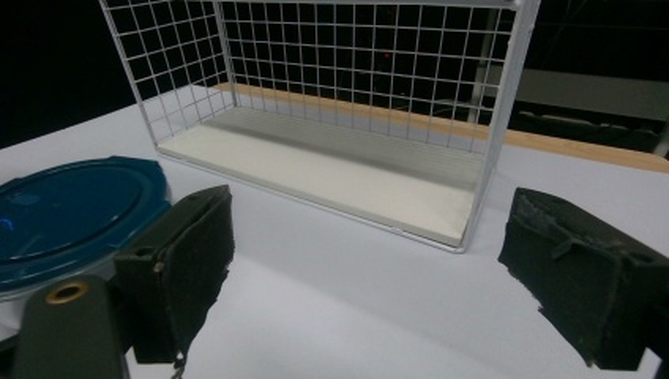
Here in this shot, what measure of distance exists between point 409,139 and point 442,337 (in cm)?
26.5

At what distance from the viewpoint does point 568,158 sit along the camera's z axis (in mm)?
419

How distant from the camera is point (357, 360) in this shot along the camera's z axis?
21.5 cm

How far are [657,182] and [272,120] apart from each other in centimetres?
47.0

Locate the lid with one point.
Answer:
[71,213]

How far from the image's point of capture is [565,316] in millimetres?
76

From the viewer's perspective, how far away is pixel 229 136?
1.505 ft

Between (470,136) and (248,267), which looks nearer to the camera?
(248,267)

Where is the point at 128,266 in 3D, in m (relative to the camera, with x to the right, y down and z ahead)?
(-0.037, 0.014, 0.062)

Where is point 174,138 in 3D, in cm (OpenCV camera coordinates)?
(-21.5, -7.1, 46.3)

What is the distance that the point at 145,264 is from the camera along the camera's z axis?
0.202ft

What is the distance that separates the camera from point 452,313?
0.790 ft

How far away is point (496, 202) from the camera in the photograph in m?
0.346

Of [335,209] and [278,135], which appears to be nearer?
[335,209]

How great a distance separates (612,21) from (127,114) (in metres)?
1.808

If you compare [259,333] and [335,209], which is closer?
[259,333]

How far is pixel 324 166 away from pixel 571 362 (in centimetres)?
27.1

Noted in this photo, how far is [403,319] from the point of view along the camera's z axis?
238mm
